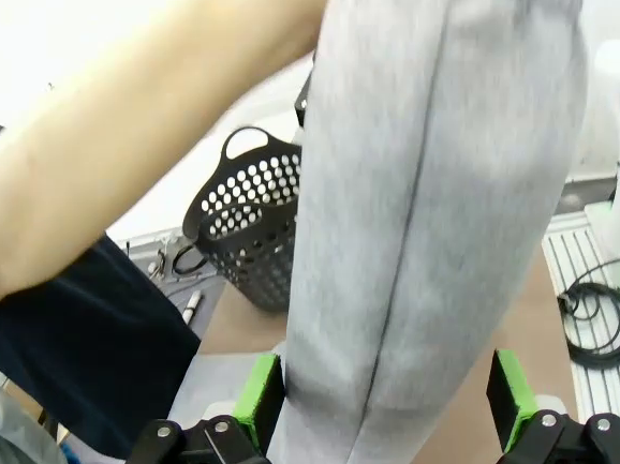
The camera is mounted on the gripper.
The range from the camera to the spot at pixel 89,370 is 469 mm.
From the lens, the spot at pixel 593,125 is about 1394 mm away.
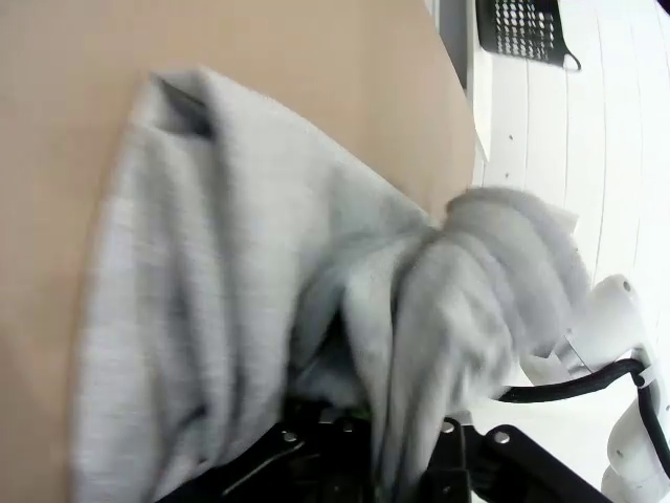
The range from the camera to the spot at pixel 386,157 is 232 mm.
From the lens, the spot at pixel 638,121 is about 1224 mm away.
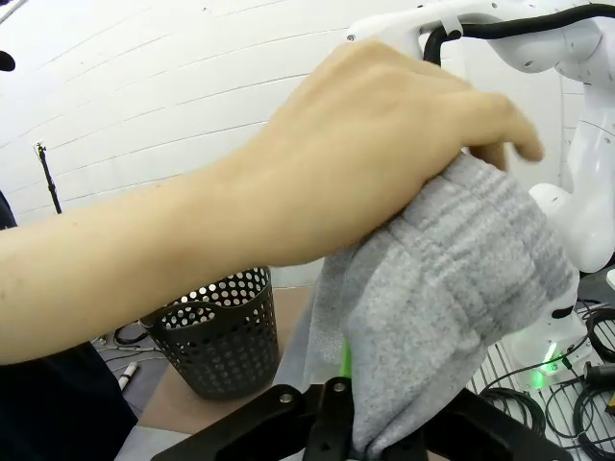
The range from the camera to the grey fabric @ 441,298 is 82 mm.
From the lens, the spot at pixel 50,100 is about 1677 mm away.
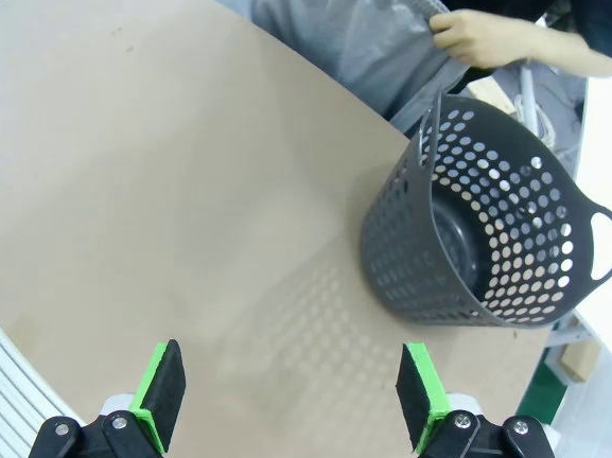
The range from the camera to the spot at pixel 366,456 is 415 mm.
From the lens, the pants @ 346,34 is about 537 mm away.
